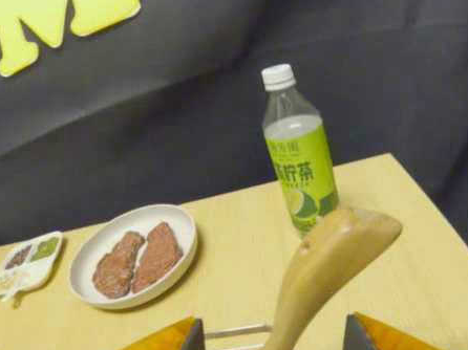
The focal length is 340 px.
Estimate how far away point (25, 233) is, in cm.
70.7
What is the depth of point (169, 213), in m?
0.49
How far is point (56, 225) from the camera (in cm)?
71.0
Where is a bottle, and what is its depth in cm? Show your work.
Position in the image: (299, 158)
Edge pixels: (270, 154), (326, 140)
Apparent size = sqrt((326 - 270)**2 + (154 - 140)**2) = 58 px
True size ~ 5.8 cm
Distance from the camera = focal length * true size / apparent size = 340 * 5.8 / 58 = 34.0 cm
